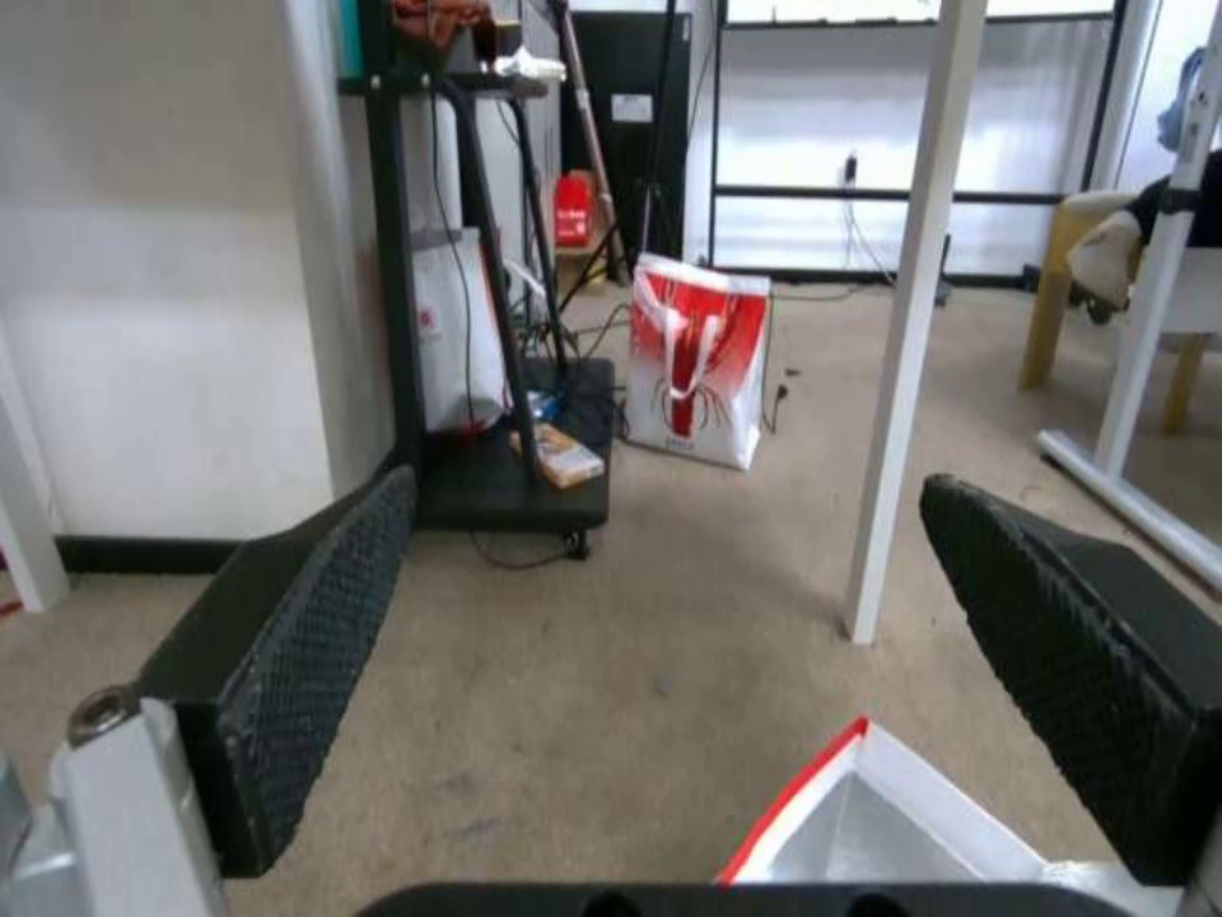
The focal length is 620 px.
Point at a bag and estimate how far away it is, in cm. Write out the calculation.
Pixel: (698, 358)
Edge pixels: (629, 356), (764, 367)
Size in pixels = √((764 − 629)² + (367 − 356)²) = 135 px
True size ≈ 29.4 cm
Distance from the camera = focal length × true size ÷ size in pixels = 620 × 29.4 ÷ 135 = 135.0 cm
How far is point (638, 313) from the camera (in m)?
1.35
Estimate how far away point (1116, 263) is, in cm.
139.5
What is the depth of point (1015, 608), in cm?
9.3
